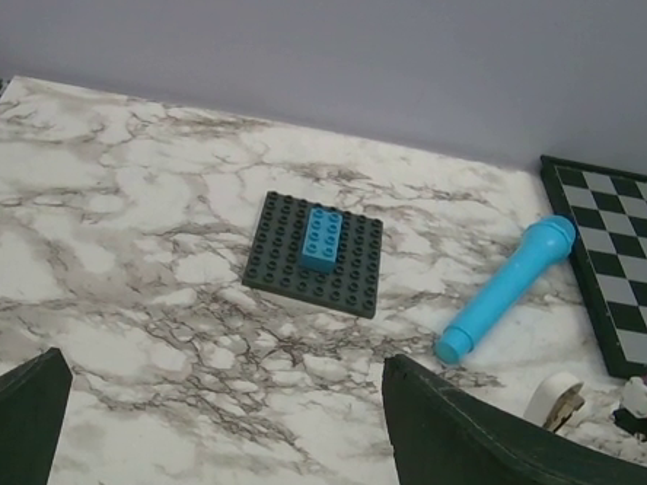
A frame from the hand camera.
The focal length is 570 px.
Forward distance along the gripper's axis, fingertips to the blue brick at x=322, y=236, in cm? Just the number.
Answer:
31.5
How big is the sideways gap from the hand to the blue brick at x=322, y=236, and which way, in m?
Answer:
0.079 right
